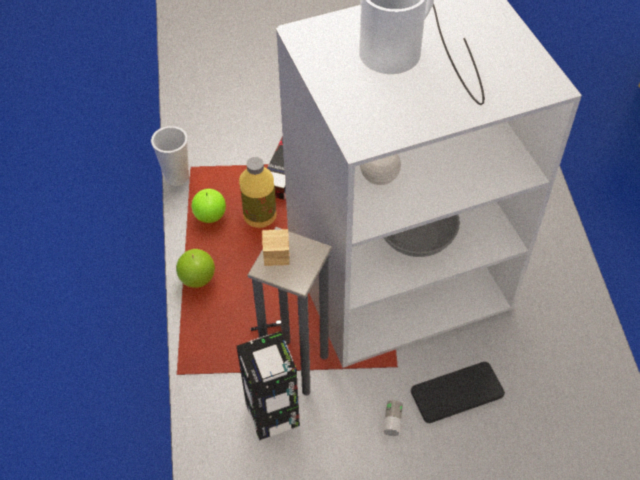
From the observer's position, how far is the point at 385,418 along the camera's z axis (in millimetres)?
1403

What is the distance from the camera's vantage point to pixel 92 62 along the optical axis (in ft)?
9.44

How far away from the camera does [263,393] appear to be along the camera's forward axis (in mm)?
1285

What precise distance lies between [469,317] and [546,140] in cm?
39.5

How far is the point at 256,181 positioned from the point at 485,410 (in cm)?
54.6

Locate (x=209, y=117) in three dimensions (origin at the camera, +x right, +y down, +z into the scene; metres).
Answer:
(-0.225, -0.249, 1.821)

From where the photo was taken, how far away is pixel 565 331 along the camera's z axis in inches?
59.70

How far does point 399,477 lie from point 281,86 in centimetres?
61.4

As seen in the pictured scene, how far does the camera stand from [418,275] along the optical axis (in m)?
1.37

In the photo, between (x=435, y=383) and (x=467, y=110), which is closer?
(x=467, y=110)

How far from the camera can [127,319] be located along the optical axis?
2.30 meters

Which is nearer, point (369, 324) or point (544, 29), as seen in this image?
point (369, 324)

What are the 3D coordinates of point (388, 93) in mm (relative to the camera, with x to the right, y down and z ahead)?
(87, -186, 1140)

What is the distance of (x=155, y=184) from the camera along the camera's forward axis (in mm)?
2570

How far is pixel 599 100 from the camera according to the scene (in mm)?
2761

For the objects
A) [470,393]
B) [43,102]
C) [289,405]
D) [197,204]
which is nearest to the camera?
[289,405]

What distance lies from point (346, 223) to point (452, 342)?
0.43 metres
